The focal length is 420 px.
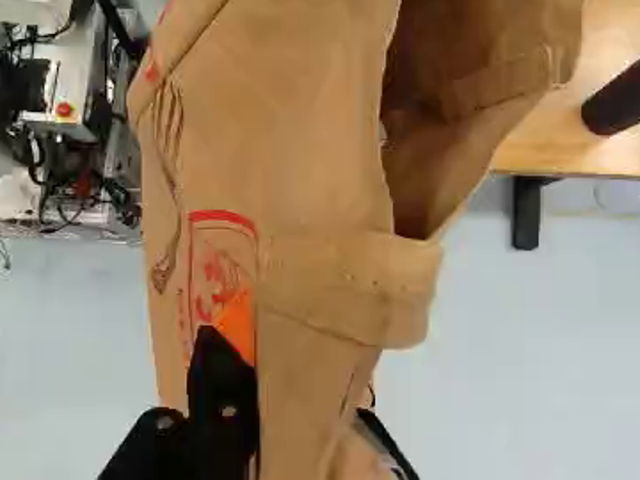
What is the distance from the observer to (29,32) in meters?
0.830

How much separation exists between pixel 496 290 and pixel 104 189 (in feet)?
3.806

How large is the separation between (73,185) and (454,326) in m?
1.130

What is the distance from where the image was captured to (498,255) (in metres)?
1.406

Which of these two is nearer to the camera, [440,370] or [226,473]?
[226,473]

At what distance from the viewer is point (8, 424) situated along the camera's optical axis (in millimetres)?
1138

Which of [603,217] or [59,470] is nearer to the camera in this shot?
[59,470]

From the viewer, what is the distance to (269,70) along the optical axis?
0.156 metres

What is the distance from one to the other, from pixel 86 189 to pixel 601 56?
102.9 cm

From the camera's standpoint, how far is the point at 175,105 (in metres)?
0.205

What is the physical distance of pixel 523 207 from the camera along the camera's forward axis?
1.416 m

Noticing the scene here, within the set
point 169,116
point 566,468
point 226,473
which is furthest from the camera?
point 566,468

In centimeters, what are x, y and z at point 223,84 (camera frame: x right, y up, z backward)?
(-4.1, 6.5, -17.5)

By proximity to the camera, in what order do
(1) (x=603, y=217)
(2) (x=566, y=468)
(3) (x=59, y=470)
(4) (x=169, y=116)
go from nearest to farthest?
(4) (x=169, y=116), (3) (x=59, y=470), (2) (x=566, y=468), (1) (x=603, y=217)

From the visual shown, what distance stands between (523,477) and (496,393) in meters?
0.236

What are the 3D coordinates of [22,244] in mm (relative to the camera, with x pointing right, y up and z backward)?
(-954, -16, -1231)

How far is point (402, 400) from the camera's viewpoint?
1.294m

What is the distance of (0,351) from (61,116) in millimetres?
832

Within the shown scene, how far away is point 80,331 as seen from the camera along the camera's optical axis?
1209 millimetres

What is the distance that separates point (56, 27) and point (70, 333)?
878 mm

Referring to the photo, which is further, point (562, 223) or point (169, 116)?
point (562, 223)

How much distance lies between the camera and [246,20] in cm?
16.0

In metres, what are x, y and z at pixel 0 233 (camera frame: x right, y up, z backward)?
(-0.999, 0.018, -1.192)
